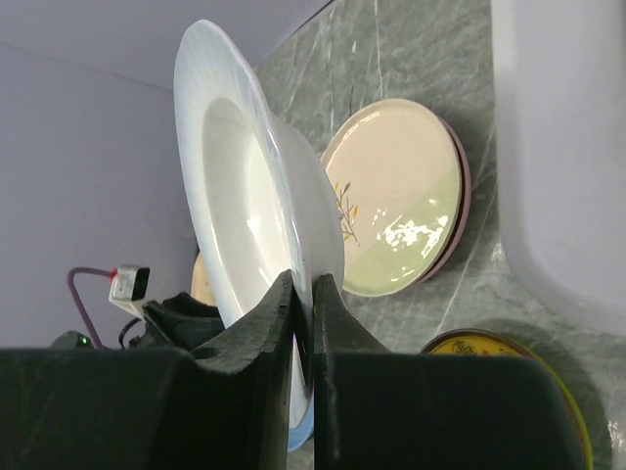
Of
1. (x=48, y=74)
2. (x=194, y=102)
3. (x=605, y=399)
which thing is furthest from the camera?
(x=48, y=74)

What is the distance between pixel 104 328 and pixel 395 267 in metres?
0.712

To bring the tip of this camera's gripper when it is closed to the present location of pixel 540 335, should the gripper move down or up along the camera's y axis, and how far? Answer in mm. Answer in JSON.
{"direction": "down", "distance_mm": 63}

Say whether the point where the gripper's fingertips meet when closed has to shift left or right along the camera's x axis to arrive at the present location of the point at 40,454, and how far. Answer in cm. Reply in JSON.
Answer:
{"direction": "left", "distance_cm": 1.6}

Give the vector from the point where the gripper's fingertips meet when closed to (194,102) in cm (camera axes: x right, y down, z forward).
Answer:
(-6.2, -8.8, 5.4)

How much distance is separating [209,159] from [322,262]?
0.406 ft

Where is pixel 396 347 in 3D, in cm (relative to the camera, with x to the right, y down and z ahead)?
(8.3, 12.5, 42.1)

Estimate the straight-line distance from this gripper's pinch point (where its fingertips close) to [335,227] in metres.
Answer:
0.025

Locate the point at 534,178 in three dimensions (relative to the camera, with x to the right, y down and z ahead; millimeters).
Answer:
(178, -45, 316)

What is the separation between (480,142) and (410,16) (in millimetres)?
198

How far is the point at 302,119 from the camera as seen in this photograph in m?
0.622

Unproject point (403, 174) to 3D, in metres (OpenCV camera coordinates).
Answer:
(0.083, -0.059, 0.387)

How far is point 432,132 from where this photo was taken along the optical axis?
0.361 metres

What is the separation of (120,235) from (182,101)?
732 mm

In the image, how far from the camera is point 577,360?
282mm

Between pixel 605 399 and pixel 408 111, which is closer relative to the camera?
pixel 605 399

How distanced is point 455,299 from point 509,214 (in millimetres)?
94

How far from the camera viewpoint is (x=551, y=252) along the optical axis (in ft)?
0.983

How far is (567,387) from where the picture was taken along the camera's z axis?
11.17 inches

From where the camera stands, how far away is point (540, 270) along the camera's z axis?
1.004 feet

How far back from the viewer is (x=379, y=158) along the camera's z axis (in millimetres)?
416

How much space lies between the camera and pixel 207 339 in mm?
437

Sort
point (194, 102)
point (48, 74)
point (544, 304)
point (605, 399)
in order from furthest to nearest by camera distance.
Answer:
point (48, 74) → point (544, 304) → point (605, 399) → point (194, 102)

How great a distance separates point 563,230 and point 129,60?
0.849 meters

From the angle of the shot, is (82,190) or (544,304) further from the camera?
(82,190)

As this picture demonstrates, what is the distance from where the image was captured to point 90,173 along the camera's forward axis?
0.812 meters

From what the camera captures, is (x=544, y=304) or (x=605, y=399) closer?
(x=605, y=399)
